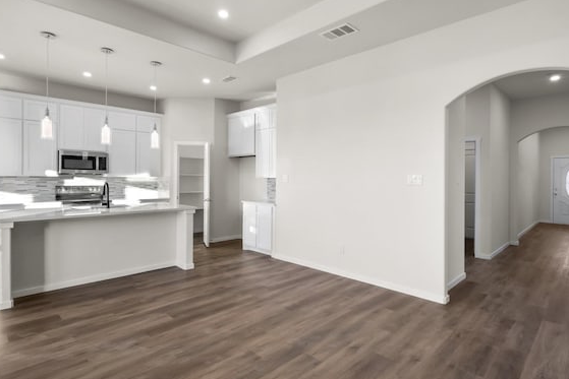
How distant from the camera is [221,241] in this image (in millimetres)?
7014

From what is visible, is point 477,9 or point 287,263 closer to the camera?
point 477,9

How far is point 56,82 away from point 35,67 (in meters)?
0.84

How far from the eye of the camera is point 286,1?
347cm

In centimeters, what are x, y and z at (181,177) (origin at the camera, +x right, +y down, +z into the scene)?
(-226, -28, 732)

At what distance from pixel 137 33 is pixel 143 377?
3.45 metres

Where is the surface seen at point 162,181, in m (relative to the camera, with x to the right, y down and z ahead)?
(-2.57, -0.18, 7.00)

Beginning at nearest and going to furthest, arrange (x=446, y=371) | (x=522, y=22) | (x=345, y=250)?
(x=446, y=371), (x=522, y=22), (x=345, y=250)

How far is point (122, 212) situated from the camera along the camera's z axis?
419cm

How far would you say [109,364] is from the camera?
8.04 feet

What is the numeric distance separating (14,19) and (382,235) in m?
4.70

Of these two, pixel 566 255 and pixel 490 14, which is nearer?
pixel 490 14

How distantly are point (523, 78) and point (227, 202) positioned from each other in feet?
19.2

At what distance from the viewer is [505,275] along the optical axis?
4453 millimetres

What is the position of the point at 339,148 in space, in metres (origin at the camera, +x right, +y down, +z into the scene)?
(0.77, -0.57, 4.52)

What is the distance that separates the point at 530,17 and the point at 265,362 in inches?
147

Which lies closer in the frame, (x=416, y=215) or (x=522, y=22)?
(x=522, y=22)

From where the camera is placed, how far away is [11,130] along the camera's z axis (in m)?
5.31

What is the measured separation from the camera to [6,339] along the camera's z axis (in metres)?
2.82

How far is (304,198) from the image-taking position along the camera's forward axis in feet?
16.6

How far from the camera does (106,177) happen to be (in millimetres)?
6479

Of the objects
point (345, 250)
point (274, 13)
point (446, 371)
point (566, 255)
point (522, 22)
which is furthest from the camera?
point (566, 255)

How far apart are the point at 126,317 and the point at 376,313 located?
96.0 inches
